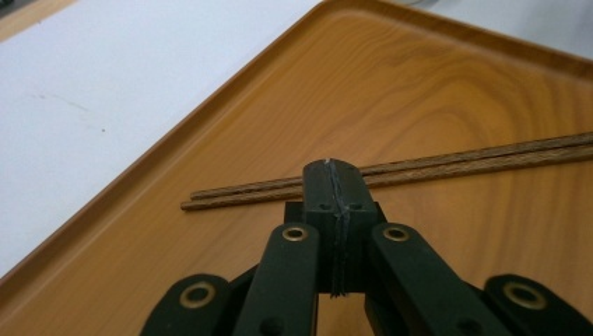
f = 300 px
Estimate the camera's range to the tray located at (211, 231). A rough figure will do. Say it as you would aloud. one hundred fifty-four millimetres
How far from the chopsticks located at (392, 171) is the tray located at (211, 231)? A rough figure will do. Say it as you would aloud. one hundred millimetres
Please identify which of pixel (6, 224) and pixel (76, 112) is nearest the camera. pixel (6, 224)
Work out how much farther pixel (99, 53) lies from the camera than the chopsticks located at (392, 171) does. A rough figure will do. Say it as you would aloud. eighty-one millimetres
